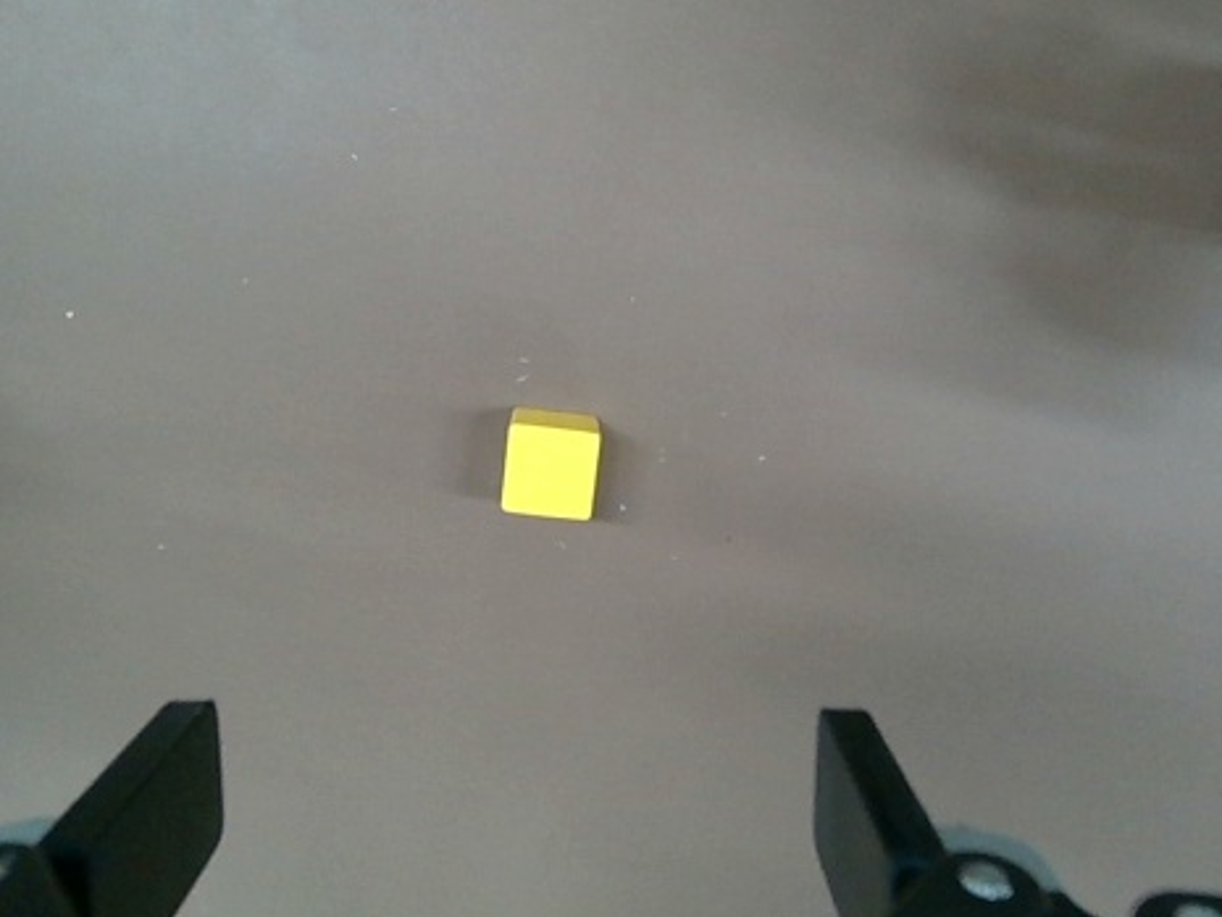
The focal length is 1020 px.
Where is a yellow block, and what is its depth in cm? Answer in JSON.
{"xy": [550, 450], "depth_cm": 54.8}
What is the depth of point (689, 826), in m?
0.633
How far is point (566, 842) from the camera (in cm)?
63.5
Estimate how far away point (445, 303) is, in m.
0.586
